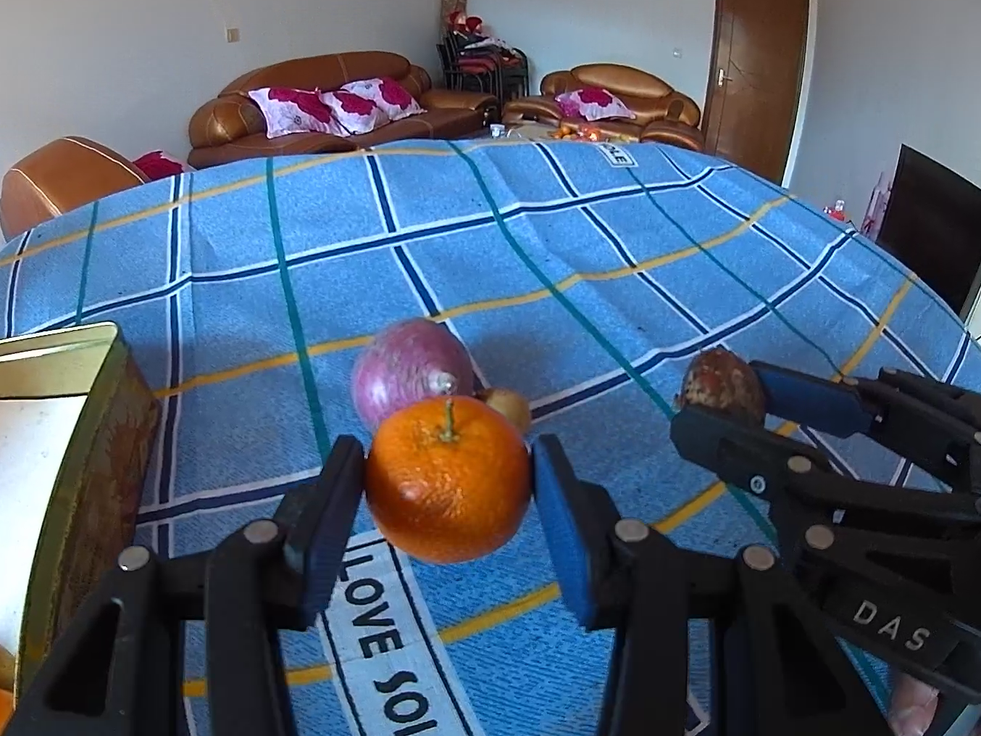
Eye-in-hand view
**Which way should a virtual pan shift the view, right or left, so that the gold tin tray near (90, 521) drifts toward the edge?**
Right

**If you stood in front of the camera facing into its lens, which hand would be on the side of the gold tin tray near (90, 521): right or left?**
Right

